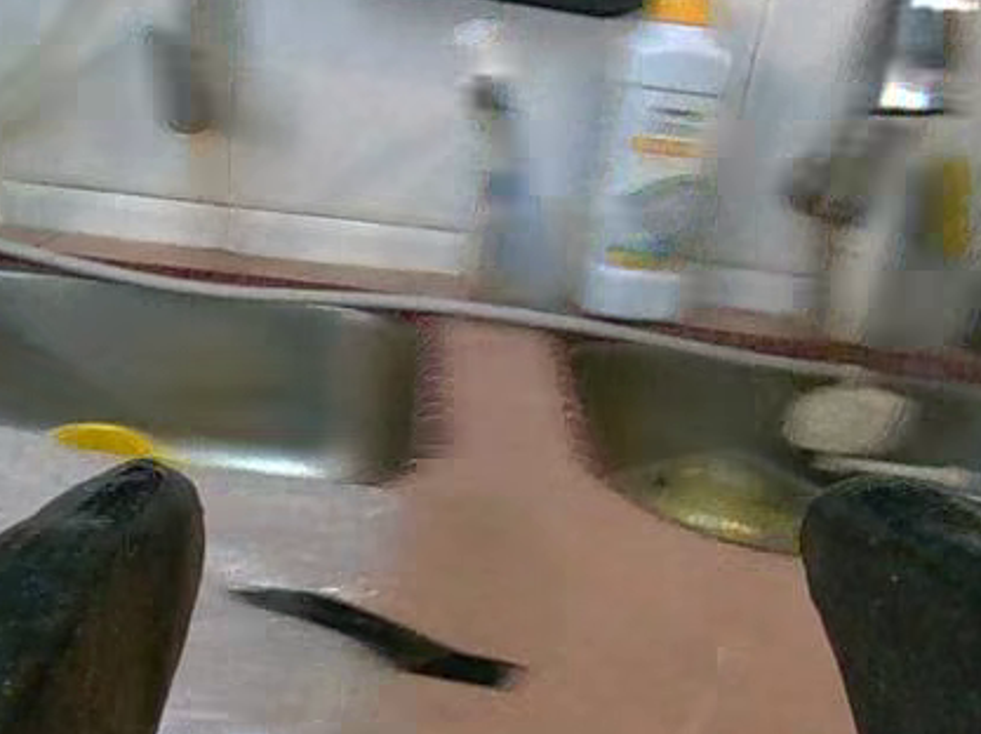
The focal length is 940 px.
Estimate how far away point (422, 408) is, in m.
0.52
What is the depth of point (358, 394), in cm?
68.9
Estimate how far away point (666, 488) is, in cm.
68.6
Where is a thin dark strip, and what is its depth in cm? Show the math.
Location: (370, 631)
Edge pixels: (249, 586), (507, 686)
Span in pixels = sqrt((507 - 249)^2 + (686 - 586)^2) = 277 px
Physical span ≈ 8.9 cm
Distance = focal length * physical span / span in pixels = 940 * 8.9 / 277 = 30.2 cm
